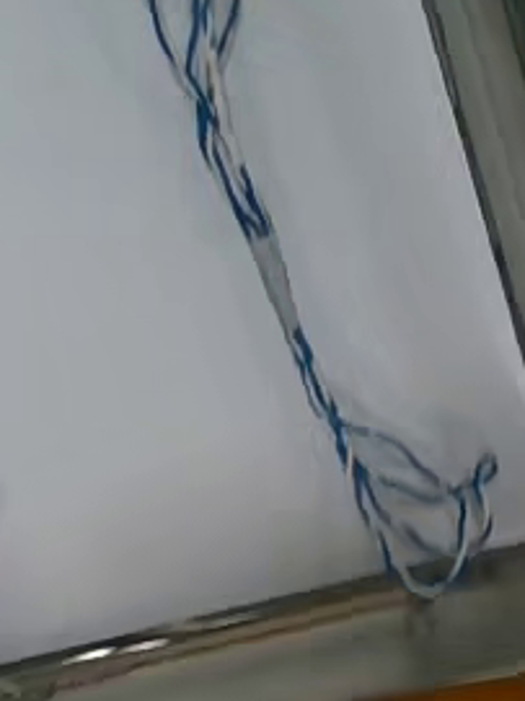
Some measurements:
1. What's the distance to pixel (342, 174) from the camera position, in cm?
21.0
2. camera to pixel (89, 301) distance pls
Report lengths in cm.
22.3
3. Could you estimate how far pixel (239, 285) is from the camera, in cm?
21.7
